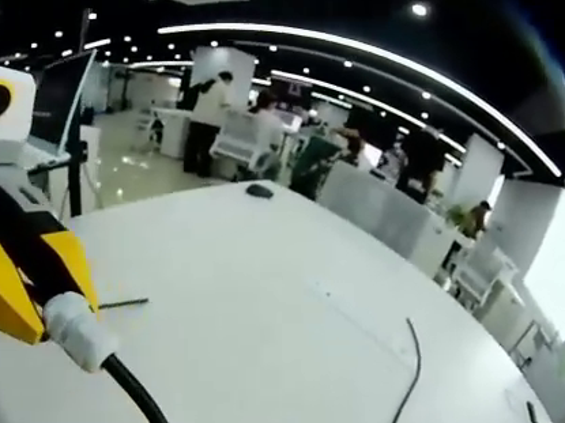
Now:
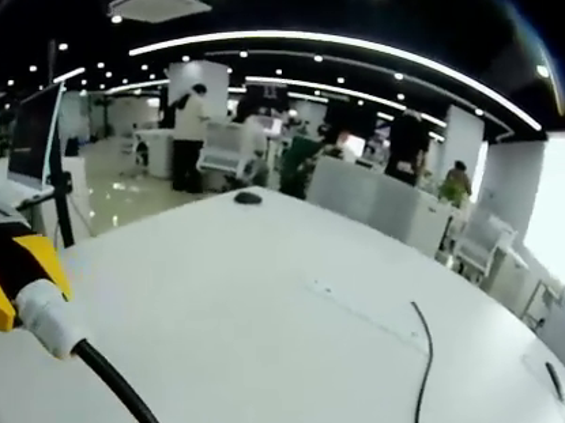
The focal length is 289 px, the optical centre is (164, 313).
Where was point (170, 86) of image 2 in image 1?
[194, 68]
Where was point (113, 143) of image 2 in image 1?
[129, 117]
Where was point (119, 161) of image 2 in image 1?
[133, 135]
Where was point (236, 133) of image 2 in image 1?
[254, 125]
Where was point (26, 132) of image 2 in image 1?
[47, 97]
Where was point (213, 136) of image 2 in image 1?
[230, 124]
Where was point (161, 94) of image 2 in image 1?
[183, 75]
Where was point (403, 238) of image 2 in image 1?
[406, 254]
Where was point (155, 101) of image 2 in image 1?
[177, 81]
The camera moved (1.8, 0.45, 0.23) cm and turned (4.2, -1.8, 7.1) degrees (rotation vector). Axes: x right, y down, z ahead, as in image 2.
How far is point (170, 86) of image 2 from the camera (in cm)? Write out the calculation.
Match in image 1: (194, 68)
Lens distortion: too large to triangulate
Estimated depth: about 444.2 cm
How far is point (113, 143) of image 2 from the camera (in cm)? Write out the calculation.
Match in image 1: (129, 117)
Lens distortion: too large to triangulate
Estimated depth: about 472.3 cm
